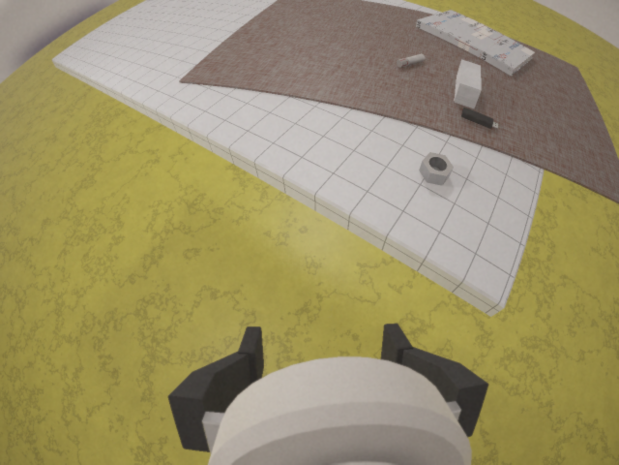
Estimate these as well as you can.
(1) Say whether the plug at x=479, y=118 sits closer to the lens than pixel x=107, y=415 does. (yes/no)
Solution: yes
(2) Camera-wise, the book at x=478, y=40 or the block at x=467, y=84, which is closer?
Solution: block
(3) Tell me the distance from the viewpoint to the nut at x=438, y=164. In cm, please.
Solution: 27.4
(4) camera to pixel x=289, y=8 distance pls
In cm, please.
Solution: 48.3
